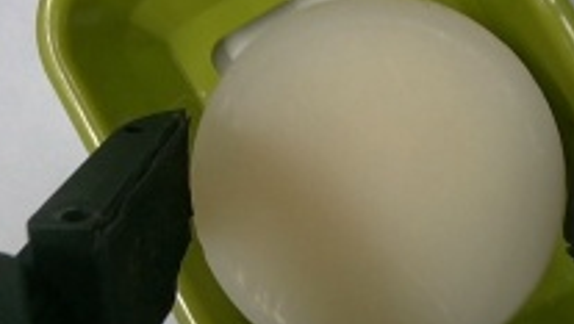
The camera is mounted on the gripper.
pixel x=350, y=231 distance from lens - 9.9 cm.
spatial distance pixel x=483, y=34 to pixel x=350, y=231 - 4.0 cm.
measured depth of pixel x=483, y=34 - 10.0 cm.
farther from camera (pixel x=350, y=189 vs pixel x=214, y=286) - Pixel x=214, y=286.
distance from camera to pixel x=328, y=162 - 9.9 cm.
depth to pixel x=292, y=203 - 10.1 cm.
